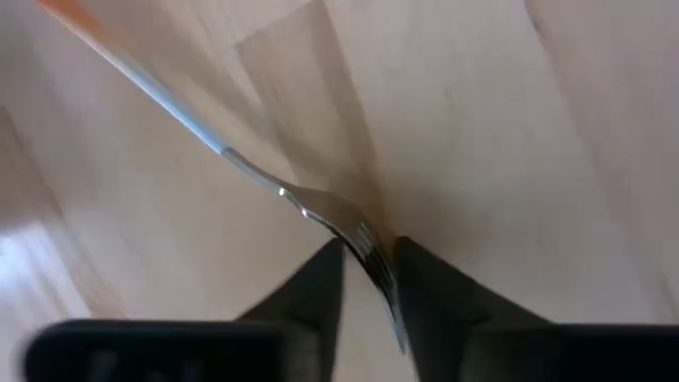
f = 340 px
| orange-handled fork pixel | (317,212) |
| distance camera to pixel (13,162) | 120 mm. |
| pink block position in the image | No pink block in view. |
